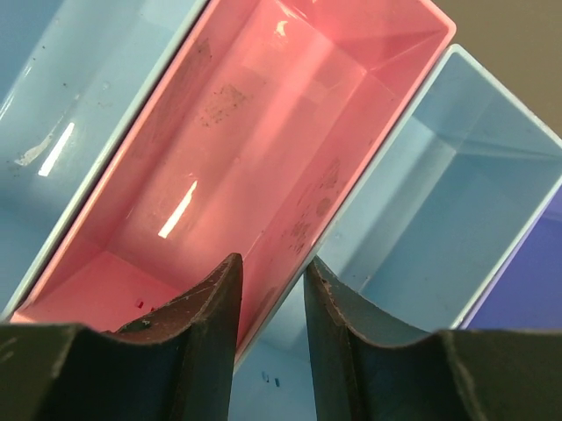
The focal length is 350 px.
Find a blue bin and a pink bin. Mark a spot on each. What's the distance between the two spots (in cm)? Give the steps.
Blue bin: pixel (84, 60), depth ≈ 16.6 cm
Pink bin: pixel (279, 96), depth ≈ 18.9 cm
Offset across the image ≈ 9.6 cm
Depth offset = 18.9 - 16.6 = 2.3 cm
Straight-line distance = sqrt(offset across the image^2 + depth offset^2) = sqrt(9.6^2 + 2.3^2) = 9.9 cm
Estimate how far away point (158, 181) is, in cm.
18.6
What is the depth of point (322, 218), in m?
0.131
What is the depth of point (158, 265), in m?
0.193
